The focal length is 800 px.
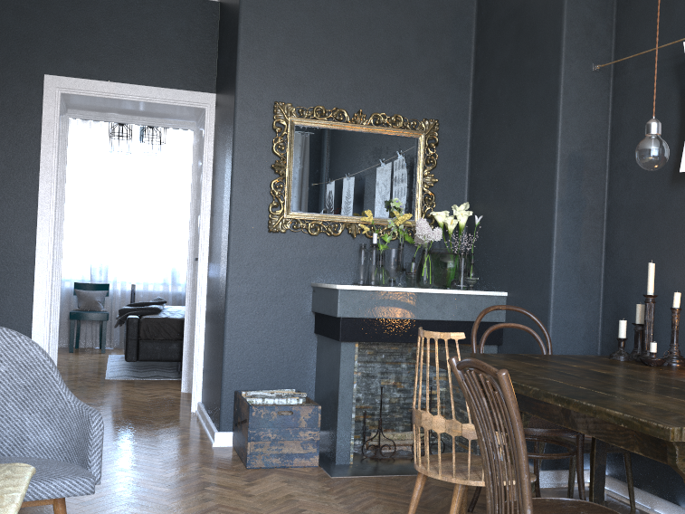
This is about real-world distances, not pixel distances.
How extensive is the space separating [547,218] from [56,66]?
3.49 metres

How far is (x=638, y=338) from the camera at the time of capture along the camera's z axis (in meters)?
3.34

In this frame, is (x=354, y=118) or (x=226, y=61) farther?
(x=226, y=61)

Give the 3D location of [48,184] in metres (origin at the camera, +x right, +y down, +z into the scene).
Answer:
(-1.97, -0.49, 5.50)

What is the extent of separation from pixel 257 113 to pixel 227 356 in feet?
4.72

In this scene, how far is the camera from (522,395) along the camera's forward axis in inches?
111

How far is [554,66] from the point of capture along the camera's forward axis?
4136 millimetres

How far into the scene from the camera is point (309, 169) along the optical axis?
15.8 ft

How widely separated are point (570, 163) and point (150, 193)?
700cm

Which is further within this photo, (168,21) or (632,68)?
(168,21)

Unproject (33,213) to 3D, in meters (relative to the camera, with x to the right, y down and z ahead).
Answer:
(-2.08, -0.29, 5.50)

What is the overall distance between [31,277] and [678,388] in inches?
174

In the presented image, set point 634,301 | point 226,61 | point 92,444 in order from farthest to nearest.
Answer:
point 226,61 > point 634,301 > point 92,444

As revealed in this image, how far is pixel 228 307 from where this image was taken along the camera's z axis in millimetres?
4702

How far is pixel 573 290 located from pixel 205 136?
2.96 m

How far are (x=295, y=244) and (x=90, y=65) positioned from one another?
6.78 ft

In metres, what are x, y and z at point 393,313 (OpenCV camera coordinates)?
(0.28, 0.31, 4.33)

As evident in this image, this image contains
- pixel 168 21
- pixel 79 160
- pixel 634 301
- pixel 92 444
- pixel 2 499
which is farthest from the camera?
pixel 79 160

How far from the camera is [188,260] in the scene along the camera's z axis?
6697 millimetres

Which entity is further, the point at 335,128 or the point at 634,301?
the point at 335,128

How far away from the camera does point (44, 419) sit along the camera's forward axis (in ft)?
8.36

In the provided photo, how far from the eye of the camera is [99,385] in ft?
22.4

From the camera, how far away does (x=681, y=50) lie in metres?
3.62
